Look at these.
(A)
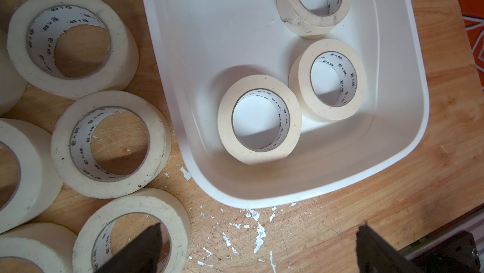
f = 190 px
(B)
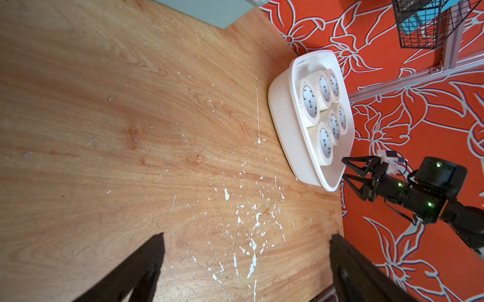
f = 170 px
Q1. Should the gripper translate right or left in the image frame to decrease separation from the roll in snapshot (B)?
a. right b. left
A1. a

